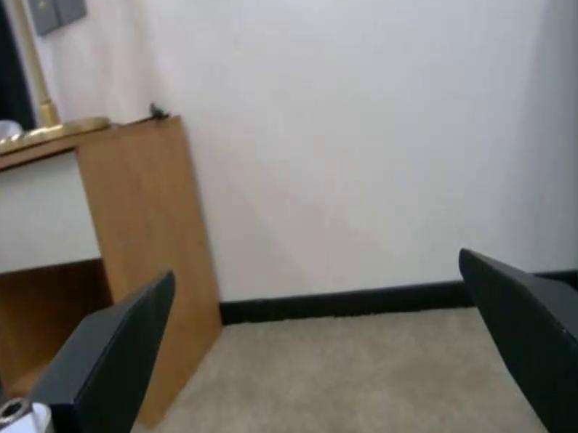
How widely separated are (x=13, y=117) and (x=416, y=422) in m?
1.164

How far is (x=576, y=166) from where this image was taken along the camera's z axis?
670 mm

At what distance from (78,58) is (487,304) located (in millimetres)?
1108

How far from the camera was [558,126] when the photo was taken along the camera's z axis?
0.670 meters

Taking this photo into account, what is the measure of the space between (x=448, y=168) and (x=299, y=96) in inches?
13.35

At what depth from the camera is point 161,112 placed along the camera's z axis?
32.84 inches

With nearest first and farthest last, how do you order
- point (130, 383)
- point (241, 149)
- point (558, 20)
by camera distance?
point (130, 383)
point (558, 20)
point (241, 149)

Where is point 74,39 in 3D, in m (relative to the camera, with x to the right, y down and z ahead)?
(-0.567, -0.351, 0.954)

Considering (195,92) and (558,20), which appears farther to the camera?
(195,92)

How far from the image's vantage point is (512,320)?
0.099 metres

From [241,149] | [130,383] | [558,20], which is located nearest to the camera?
[130,383]

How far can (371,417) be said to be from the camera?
1.945 feet

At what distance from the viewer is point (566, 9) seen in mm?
632

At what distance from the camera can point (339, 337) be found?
80.9 centimetres

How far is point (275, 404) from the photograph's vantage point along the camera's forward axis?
2.214 feet

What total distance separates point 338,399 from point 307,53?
1.754ft

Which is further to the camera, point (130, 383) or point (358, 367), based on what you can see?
point (358, 367)

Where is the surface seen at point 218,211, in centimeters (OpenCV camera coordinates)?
(-18.2, -1.0, 92.8)

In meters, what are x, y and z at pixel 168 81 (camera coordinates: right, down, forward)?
(-0.299, -0.252, 0.896)

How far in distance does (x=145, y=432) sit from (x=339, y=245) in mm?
507

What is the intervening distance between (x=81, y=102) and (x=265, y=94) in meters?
0.542

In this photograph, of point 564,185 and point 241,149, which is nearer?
point 564,185

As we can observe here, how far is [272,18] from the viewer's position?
79.0 cm
